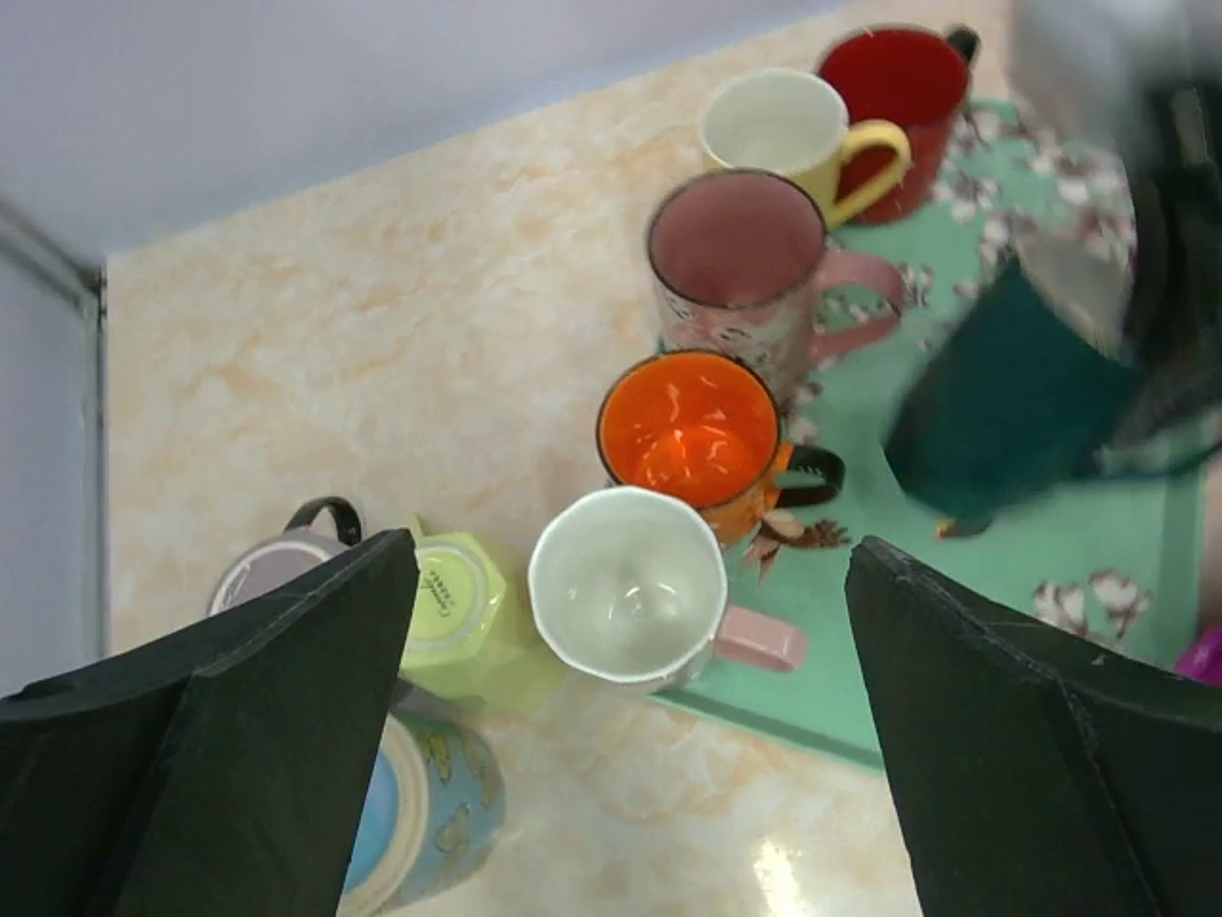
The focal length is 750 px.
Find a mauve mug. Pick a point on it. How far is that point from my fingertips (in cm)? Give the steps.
Where the fingertips would meet: pixel (625, 555), depth ~ 14.9 cm
Mauve mug: pixel (745, 266), depth ~ 37.0 cm
Ahead = object depth - fingertip depth = 37.0 - 14.9 = 22.1 cm
Right of the fingertips ~ 6.1 cm
Down from the fingertips ~ -11.5 cm
Total distance = sqrt(ahead**2 + right**2 + down**2) = sqrt(22.1**2 + 6.1**2 + (-11.5)**2) = 25.6 cm
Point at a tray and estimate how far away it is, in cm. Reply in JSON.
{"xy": [1100, 558], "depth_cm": 39.3}
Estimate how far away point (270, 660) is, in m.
0.09
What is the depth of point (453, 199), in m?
0.56
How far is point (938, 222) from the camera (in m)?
0.49
